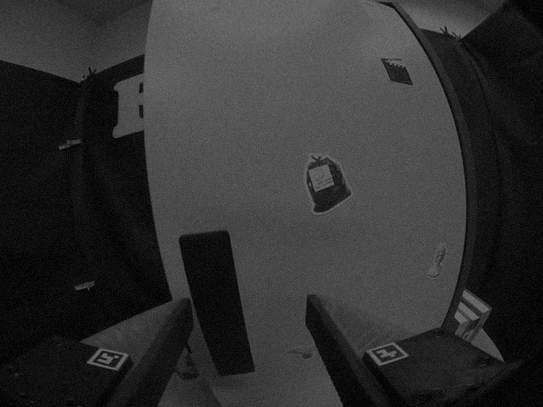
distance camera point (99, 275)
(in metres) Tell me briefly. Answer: Looks like 0.788 meters.
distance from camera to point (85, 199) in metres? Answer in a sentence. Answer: Point (85, 199) sits about 0.780 meters away.
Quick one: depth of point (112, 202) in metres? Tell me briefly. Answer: Looks like 0.803 meters.
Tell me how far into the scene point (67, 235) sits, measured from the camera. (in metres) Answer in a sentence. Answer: It's roughly 0.705 meters from the lens.
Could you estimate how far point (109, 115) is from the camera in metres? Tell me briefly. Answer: 0.798 meters.
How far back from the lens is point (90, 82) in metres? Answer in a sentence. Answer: That's 0.804 meters.
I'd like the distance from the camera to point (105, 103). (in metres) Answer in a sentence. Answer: It's about 0.799 meters away.
